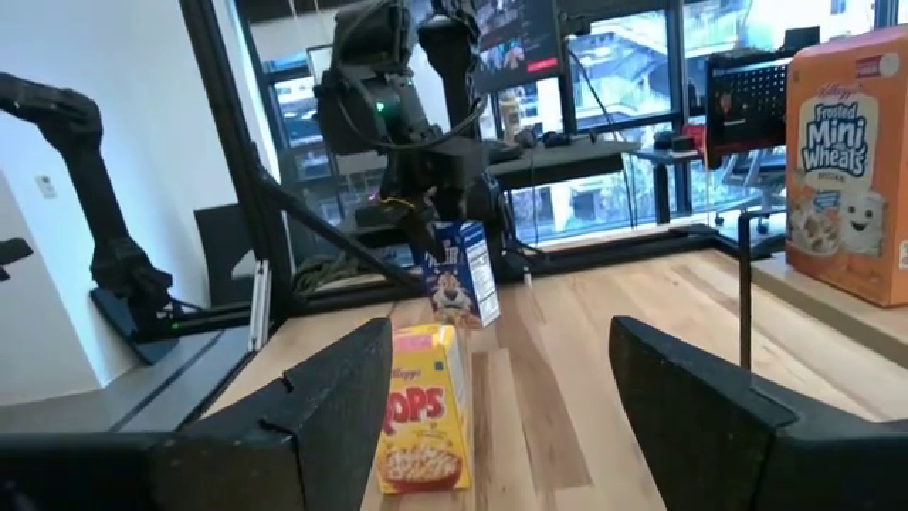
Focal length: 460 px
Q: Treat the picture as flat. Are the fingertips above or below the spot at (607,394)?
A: above
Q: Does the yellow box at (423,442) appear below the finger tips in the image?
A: yes
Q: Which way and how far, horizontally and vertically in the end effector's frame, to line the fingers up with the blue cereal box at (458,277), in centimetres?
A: left: 1.6 centimeters; down: 15.3 centimeters
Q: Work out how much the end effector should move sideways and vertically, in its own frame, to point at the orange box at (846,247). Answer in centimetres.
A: right: 18.5 centimeters; down: 2.2 centimeters
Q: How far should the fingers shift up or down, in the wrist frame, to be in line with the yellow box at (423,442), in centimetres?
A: down: 19.7 centimeters
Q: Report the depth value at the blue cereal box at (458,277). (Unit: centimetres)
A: 53.0 centimeters
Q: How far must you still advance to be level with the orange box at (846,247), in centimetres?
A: 12.5 centimeters
